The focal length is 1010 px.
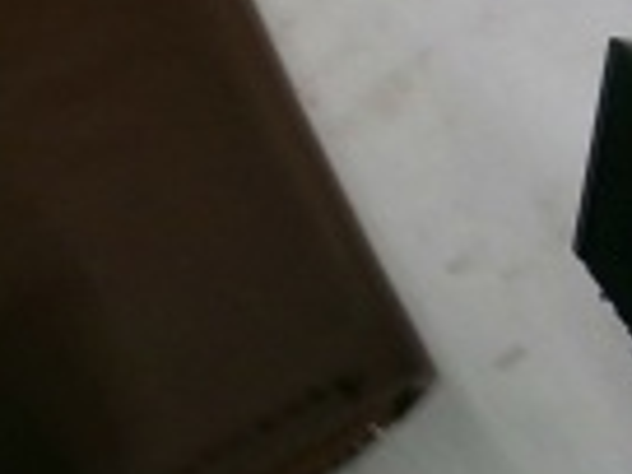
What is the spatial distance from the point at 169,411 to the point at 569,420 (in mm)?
58

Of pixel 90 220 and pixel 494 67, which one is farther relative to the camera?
pixel 494 67

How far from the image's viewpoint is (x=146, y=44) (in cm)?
12.7

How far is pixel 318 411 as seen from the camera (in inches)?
4.29

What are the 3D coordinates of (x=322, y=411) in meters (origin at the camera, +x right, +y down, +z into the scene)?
(0.000, 0.018, 0.109)

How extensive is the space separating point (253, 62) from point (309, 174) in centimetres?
1.7

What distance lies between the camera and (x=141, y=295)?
11.2cm

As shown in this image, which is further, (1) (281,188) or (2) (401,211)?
(2) (401,211)

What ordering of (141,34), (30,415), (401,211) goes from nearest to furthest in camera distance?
(30,415) < (141,34) < (401,211)

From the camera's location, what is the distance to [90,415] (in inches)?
4.16

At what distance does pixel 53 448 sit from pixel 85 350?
11 millimetres

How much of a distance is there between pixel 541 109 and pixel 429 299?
1.49 inches

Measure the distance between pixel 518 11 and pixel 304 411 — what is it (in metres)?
0.091

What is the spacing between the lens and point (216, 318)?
0.111 metres

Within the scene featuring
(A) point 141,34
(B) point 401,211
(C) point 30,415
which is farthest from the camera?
(B) point 401,211

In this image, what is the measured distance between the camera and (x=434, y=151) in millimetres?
158

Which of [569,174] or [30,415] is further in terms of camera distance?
[569,174]

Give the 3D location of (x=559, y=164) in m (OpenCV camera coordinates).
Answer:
(0.036, -0.011, 0.158)

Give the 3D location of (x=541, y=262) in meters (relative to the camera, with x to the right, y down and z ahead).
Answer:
(0.031, 0.003, 0.150)

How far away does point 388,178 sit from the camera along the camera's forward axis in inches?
6.12

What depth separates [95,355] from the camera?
10.8 centimetres

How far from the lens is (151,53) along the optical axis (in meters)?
0.126

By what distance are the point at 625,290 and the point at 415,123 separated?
0.178 ft
